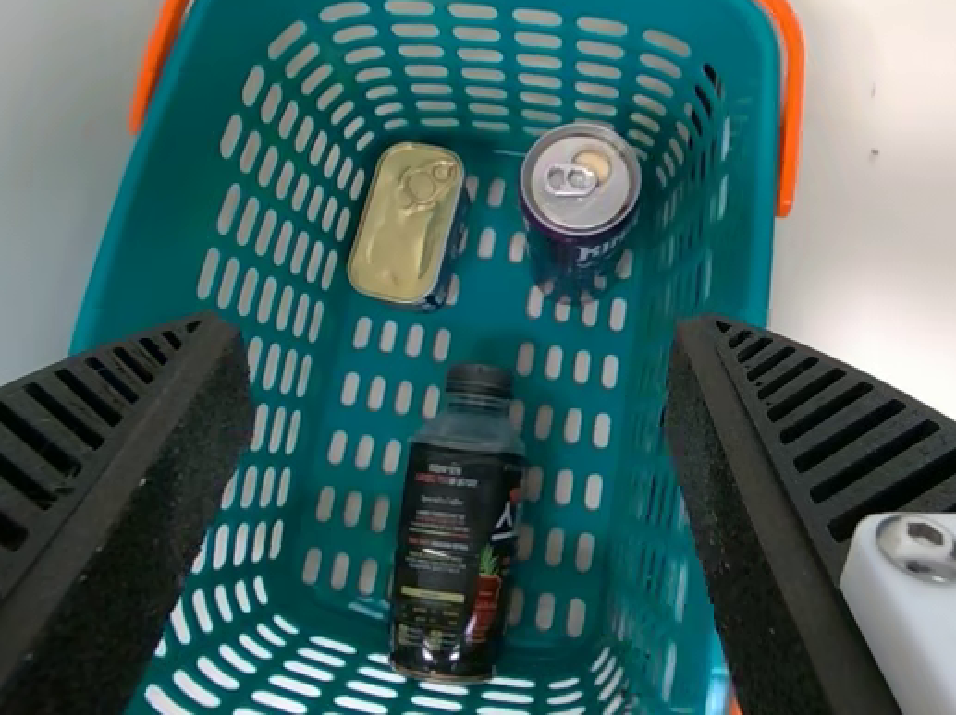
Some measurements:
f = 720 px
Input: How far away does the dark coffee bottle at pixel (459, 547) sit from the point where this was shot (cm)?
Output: around 37.4cm
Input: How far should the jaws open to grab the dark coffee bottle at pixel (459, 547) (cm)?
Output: around 6.1cm
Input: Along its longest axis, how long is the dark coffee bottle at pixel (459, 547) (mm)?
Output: around 162mm
